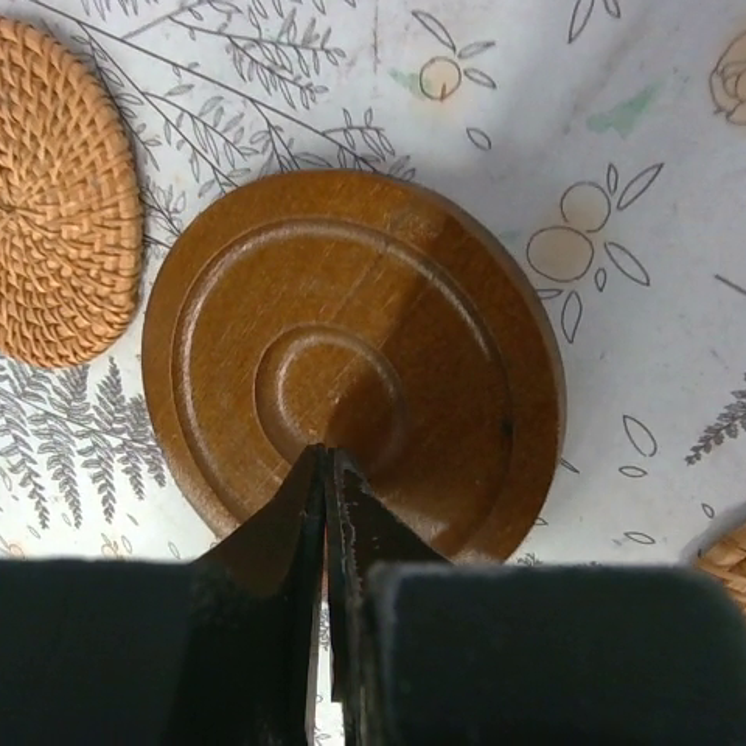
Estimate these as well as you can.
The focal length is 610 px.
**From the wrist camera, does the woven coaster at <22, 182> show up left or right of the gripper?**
Left, that's it.

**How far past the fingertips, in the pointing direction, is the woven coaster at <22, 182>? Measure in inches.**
I'd say 2.9 in.

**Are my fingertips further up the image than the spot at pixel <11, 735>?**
Yes.

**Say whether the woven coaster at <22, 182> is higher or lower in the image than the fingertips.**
In the image, the woven coaster at <22, 182> appears higher than the fingertips.

